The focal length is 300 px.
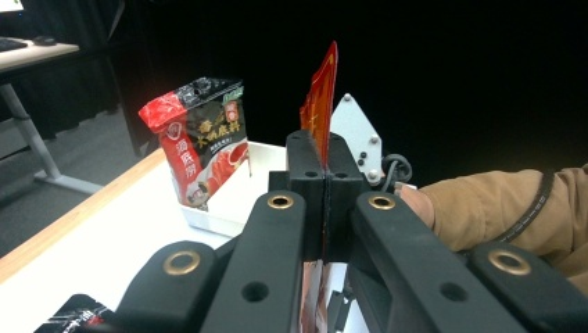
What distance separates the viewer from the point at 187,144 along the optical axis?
0.415 meters

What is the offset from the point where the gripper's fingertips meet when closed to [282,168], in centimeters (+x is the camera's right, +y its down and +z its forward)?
(-2.5, 0.8, 40.0)

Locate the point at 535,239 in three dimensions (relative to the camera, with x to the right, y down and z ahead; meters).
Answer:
(0.266, 0.080, 0.328)

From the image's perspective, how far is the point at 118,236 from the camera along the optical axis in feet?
1.520

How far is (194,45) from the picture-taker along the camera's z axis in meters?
1.223

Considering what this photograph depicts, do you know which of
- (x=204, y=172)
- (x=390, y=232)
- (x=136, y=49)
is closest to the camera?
(x=390, y=232)

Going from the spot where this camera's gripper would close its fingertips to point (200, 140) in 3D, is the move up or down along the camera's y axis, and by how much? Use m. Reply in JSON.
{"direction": "up", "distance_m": 0.033}

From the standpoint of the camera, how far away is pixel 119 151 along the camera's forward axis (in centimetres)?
195.1

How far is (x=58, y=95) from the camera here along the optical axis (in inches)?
80.82

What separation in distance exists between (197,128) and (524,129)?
0.801 meters

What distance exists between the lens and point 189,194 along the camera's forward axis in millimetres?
441

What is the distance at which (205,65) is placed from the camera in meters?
1.237

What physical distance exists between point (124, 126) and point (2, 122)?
2.732ft

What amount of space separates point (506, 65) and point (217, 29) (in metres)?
0.919

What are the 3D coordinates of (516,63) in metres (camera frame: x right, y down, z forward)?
(0.527, -0.245, 0.707)

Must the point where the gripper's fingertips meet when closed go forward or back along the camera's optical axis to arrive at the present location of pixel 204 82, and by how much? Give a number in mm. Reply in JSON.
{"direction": "forward", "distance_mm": 301}

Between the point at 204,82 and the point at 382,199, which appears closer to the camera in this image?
the point at 382,199

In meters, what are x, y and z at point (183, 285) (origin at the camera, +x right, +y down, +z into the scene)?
(-0.019, 0.021, 0.052)

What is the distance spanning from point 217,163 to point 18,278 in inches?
11.88

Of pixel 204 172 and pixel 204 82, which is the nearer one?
pixel 204 82

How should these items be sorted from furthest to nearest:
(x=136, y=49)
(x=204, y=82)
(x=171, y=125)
(x=136, y=49)
(x=204, y=82)
(x=171, y=125)

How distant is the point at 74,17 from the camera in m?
2.041

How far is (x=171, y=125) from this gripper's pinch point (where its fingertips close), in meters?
0.317

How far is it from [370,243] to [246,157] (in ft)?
1.494

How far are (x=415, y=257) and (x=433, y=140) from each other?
0.904 meters

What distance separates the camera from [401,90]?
846 mm

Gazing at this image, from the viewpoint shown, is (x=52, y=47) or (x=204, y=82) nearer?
(x=204, y=82)
